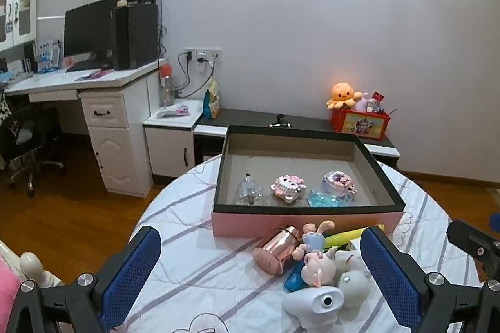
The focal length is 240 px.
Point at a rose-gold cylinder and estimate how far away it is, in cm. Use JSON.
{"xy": [271, 255], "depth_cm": 25.5}
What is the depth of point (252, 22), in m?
1.26
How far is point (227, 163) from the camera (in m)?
0.46
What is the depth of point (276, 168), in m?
0.46
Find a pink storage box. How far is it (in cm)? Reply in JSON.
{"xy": [263, 152], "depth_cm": 50.3}
